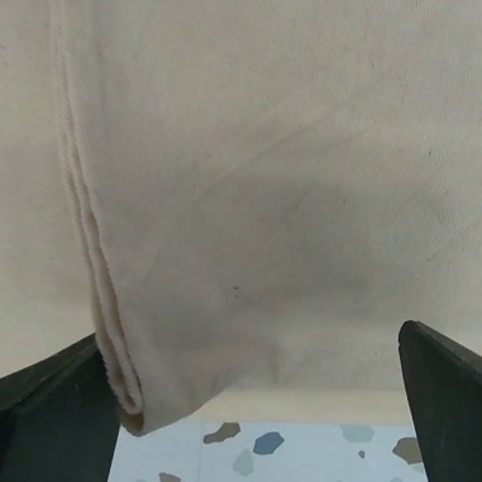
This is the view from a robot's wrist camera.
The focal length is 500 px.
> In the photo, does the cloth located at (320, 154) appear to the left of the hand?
No.
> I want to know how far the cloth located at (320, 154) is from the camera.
Approximately 16.2 cm.
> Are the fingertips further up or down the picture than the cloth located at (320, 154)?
Down.
